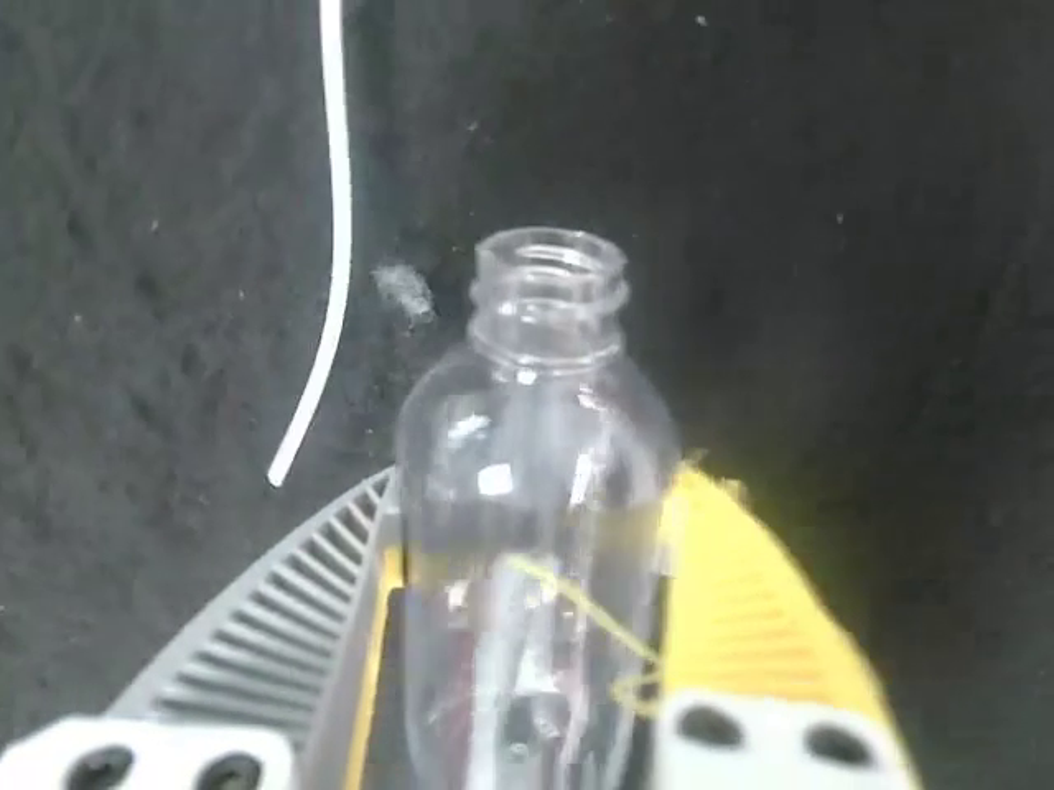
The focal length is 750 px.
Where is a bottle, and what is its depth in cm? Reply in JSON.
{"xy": [536, 445], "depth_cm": 11.9}
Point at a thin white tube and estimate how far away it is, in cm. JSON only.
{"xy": [338, 140], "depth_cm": 15.2}
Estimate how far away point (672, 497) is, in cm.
12.7
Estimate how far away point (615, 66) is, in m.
0.15
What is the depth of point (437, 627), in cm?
12.8
